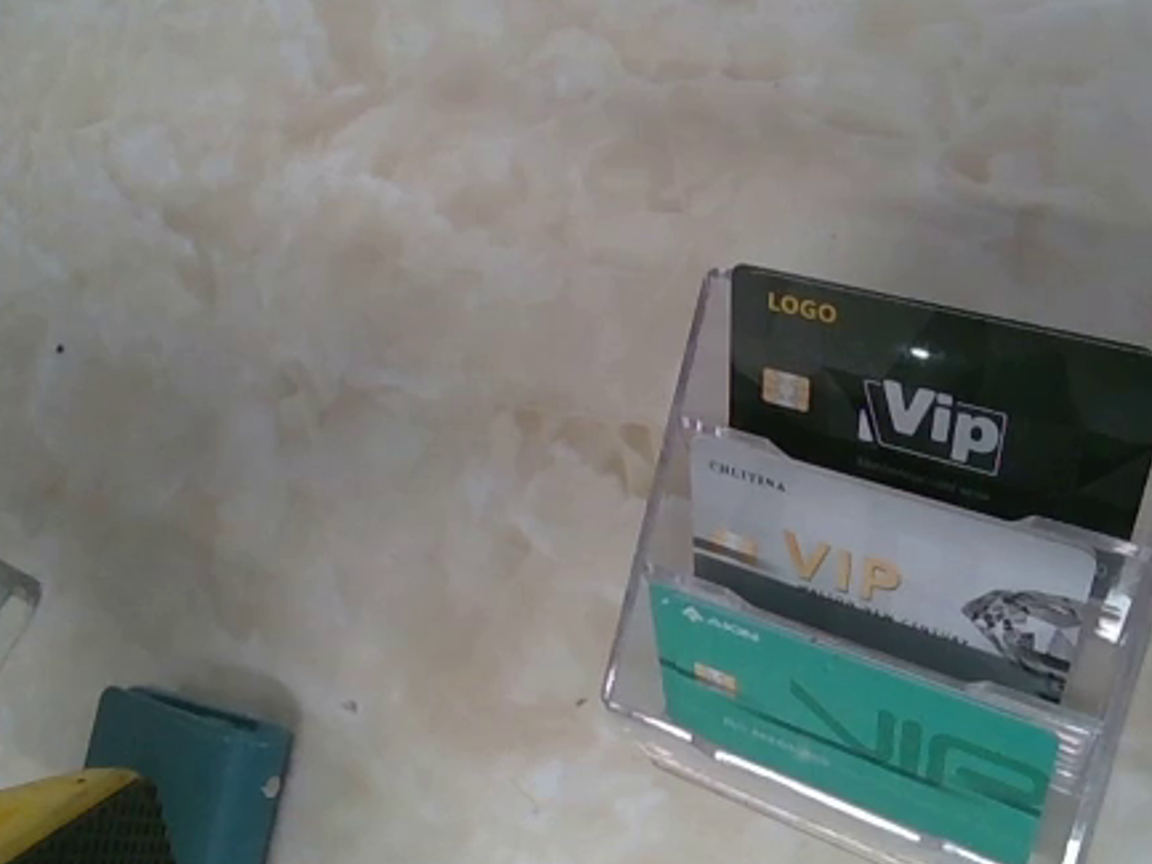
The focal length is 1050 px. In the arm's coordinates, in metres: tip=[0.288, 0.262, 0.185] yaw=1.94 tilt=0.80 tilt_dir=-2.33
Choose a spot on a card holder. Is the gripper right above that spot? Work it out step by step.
Card holder: at (967, 785)
Where the gripper would land: (934, 750)
Error right in the image ≈ 0.005 m
Error up in the image ≈ -0.007 m
Image right, in the arm's axes = (cos(yaw), sin(yaw)) = (cos(1.94), sin(1.94)) = (-0.361, 0.933)
Image up, in the arm's axes = (-sin(yaw), cos(yaw)) = (-0.933, -0.361)
Move = error right × image right + error up × image up = 0.005 × (-0.361, 0.933) + (-0.007) × (-0.933, -0.361) = (0.005, 0.007) m
Goal = tip + move = (0.288, 0.262) + (0.005, 0.007) = (0.293, 0.269) m
Distance to move = √(0.005² + 0.007²) = 0.009 m
Lined up (within 0.02 m)? 0.009 < 0.02, so yes
